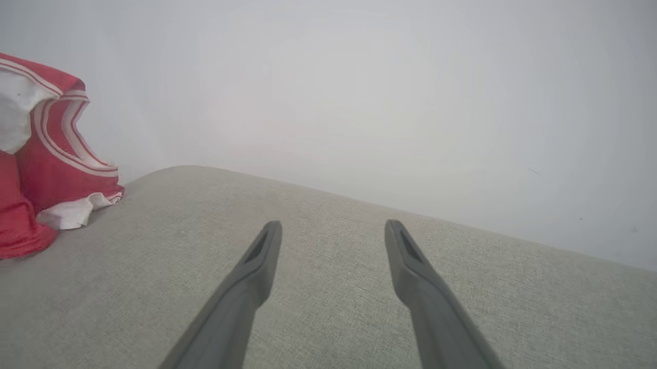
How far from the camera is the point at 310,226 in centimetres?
33.0

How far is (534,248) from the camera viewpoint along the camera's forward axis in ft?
0.924

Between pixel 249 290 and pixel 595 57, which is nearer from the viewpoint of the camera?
pixel 249 290

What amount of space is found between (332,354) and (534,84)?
0.385 m

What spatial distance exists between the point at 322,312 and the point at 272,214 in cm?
16.5

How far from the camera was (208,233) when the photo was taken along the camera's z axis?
33.3cm

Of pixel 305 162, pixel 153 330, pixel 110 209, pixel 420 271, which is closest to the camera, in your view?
pixel 420 271

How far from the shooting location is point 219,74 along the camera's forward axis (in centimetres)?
55.3

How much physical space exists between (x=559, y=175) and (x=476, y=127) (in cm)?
13.3

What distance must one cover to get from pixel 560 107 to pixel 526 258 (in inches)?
7.93

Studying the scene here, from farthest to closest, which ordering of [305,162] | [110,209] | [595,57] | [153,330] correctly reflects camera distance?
[305,162] > [110,209] > [595,57] > [153,330]

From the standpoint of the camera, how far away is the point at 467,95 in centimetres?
35.6

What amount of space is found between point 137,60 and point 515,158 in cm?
91.7

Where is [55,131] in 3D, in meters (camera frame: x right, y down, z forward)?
(-0.416, -0.080, 0.369)

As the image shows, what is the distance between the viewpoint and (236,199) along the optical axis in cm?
40.2

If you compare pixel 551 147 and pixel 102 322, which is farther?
pixel 551 147

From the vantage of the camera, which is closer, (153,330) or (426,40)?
(153,330)

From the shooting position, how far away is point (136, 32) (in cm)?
63.0

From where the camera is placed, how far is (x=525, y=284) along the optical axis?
23.7cm

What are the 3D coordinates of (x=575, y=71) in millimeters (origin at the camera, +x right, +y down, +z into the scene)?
(294, -134, 290)

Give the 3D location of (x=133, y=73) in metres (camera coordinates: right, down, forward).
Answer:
(-0.569, -0.324, 0.723)

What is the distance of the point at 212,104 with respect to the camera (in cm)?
61.9

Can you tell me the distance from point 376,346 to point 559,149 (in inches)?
14.00
